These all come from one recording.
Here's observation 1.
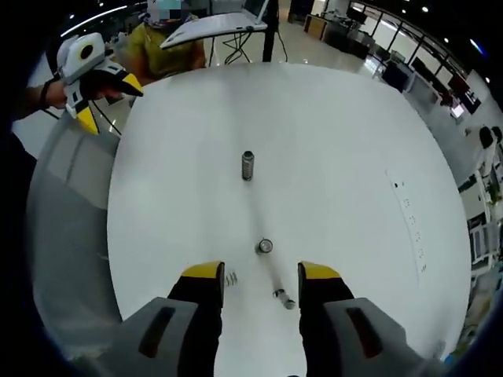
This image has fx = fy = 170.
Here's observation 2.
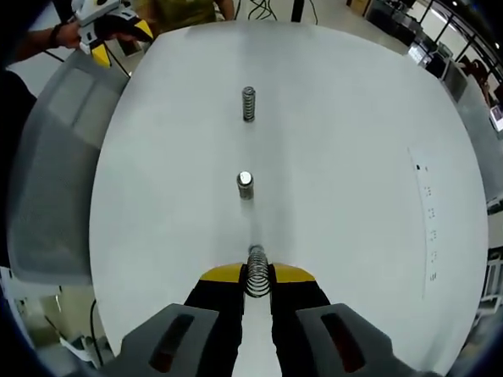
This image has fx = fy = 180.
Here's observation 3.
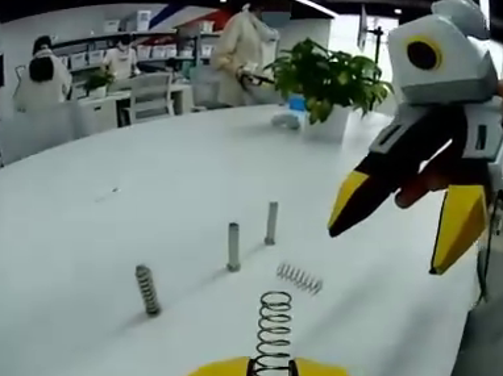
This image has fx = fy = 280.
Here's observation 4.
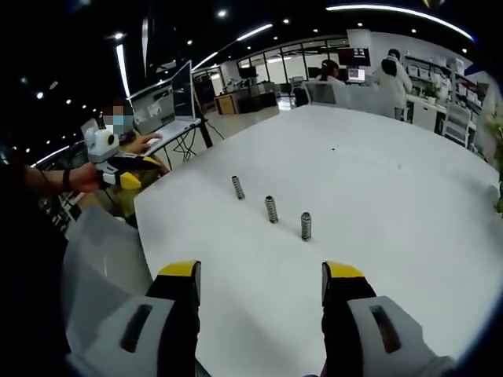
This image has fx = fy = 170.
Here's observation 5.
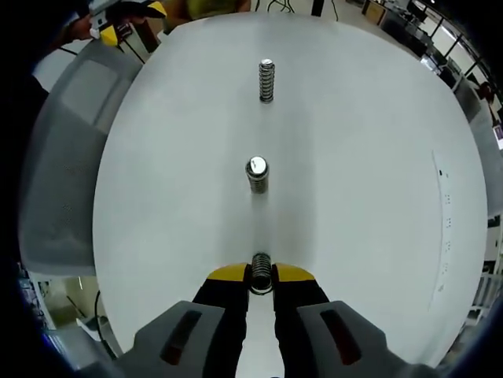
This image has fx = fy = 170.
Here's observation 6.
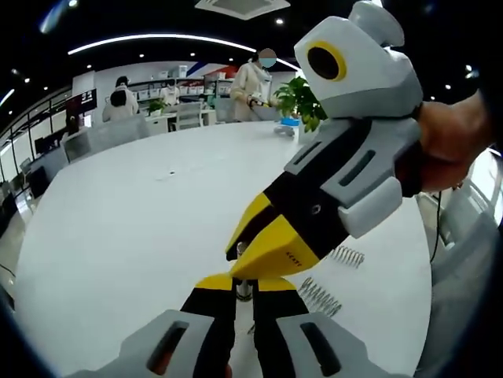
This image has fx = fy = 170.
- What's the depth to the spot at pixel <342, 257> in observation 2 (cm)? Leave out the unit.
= 19.3
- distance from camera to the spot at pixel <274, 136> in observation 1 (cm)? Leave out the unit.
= 28.9
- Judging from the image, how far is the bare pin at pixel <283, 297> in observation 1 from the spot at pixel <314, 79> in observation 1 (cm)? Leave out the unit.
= 53.9
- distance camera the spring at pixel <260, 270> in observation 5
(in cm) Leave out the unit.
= 11.0
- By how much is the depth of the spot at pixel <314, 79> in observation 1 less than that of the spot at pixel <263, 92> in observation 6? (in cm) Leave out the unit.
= 92.5
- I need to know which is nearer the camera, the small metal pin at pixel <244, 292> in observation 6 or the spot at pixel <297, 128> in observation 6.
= small metal pin at pixel <244, 292> in observation 6
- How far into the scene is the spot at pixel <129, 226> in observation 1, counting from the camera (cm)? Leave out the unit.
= 20.4
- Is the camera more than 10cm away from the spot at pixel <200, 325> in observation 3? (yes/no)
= Yes
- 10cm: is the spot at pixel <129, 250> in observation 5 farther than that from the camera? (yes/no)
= Yes
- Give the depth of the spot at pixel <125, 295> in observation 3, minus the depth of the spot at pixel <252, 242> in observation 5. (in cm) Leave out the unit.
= 11.3
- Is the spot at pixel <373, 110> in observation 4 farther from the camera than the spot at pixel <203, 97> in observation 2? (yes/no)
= Yes
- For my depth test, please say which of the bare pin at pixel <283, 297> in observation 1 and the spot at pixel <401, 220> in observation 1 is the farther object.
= spot at pixel <401, 220> in observation 1
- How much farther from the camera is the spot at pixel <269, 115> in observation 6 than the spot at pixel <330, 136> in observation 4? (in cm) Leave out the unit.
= 84.0
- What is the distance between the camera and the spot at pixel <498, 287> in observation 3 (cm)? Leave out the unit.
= 60.1
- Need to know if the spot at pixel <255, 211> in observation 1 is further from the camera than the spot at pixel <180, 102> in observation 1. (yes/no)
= No
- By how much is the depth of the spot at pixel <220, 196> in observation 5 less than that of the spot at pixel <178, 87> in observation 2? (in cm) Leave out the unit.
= 10.5
